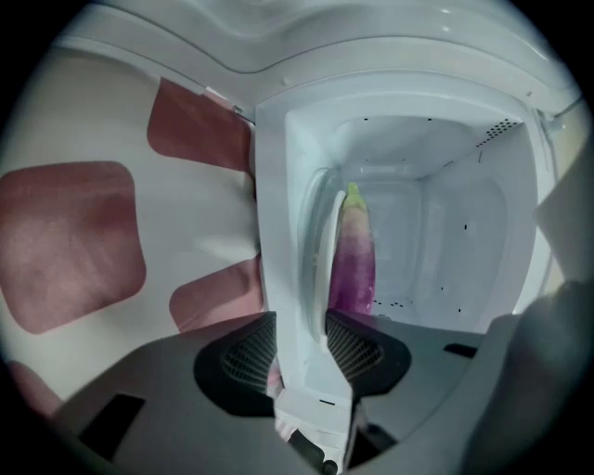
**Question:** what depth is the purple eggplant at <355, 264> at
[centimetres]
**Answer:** I'd estimate 12.5 centimetres.

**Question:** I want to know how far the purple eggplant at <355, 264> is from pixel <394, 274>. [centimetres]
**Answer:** Roughly 24.9 centimetres.

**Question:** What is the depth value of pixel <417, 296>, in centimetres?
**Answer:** It's roughly 24.2 centimetres from the lens.

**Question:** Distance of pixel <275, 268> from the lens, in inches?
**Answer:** Close to 4.2 inches.

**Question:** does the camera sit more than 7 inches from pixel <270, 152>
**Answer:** No

